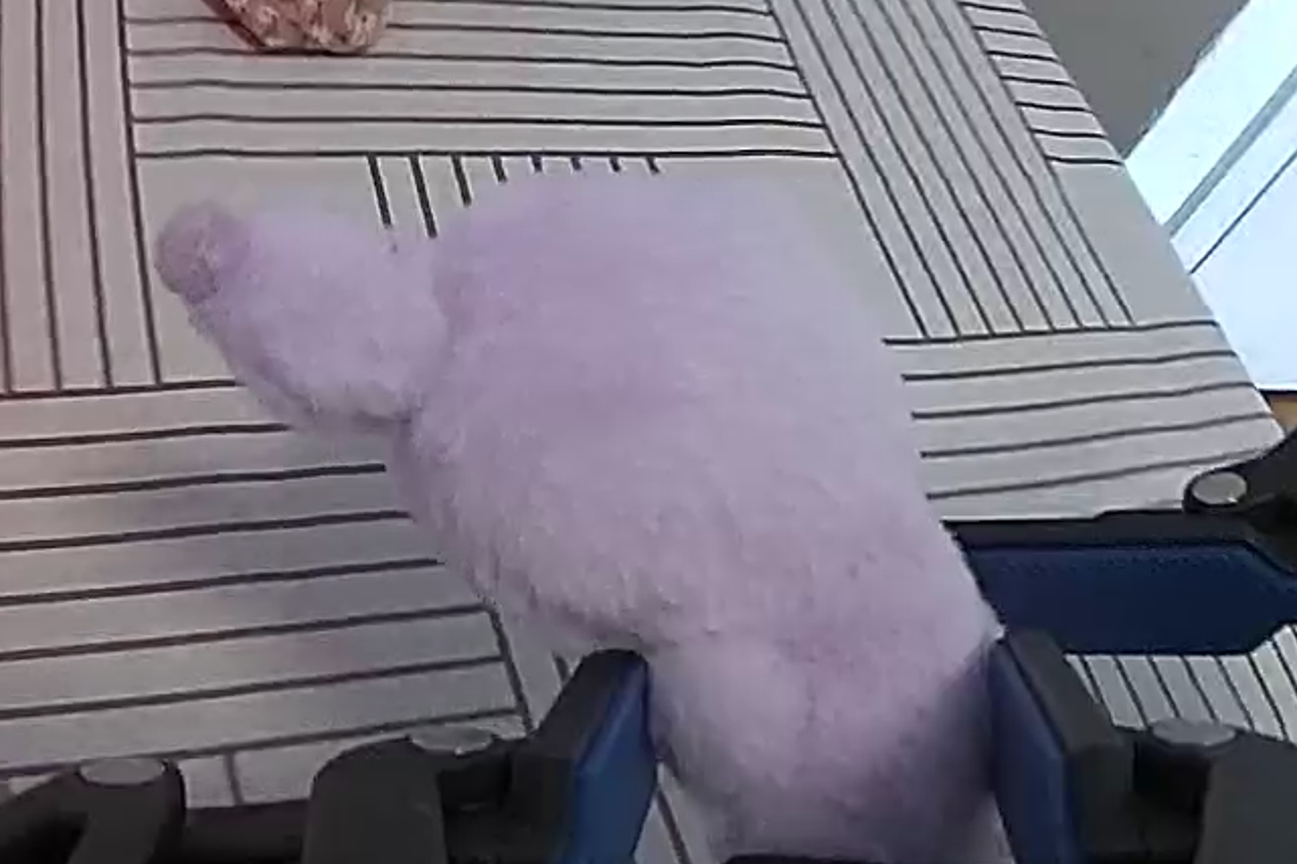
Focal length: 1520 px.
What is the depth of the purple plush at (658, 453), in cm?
16.4
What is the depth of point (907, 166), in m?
0.406
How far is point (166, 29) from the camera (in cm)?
32.7
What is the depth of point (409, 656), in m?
0.263
